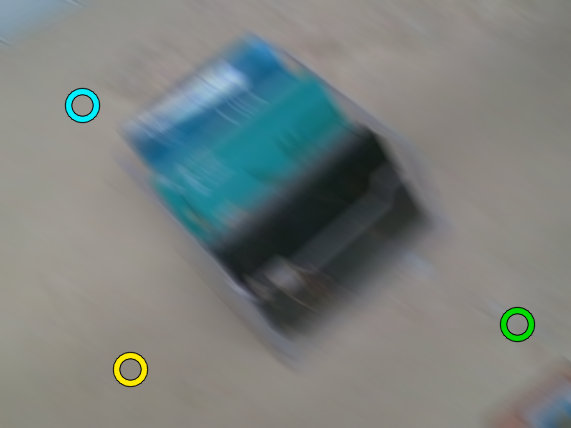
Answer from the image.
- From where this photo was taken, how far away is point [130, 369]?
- Looks like 269 millimetres.
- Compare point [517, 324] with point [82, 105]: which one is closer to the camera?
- Closer: point [517, 324]
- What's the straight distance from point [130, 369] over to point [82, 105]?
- Looks like 225 millimetres.
